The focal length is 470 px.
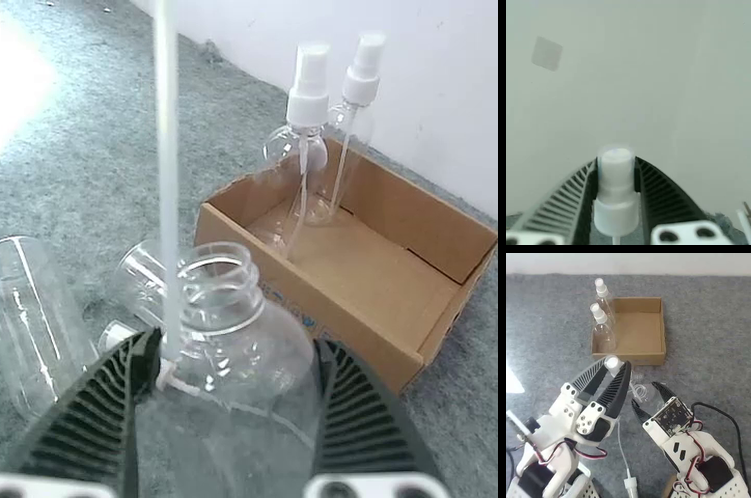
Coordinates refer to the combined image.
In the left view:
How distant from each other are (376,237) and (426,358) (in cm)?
16.2

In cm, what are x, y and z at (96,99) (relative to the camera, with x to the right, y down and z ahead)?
(-14.8, -14.6, 45.5)

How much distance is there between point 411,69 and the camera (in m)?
0.462

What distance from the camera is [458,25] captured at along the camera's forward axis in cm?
42.0

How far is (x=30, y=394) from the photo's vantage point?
0.228m

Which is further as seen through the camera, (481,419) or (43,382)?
(481,419)

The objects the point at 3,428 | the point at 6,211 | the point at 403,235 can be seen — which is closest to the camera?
the point at 3,428

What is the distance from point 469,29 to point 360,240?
21.4 centimetres

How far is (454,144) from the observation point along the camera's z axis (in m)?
0.466

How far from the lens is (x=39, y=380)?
9.21 inches

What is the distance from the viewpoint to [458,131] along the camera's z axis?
1.507ft

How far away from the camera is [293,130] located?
0.913ft

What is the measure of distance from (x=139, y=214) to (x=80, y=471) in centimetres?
28.5

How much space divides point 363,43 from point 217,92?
0.831 feet

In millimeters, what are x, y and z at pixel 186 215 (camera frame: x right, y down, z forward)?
(-49, -26, 363)

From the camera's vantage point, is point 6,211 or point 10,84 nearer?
point 6,211

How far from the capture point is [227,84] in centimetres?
54.4
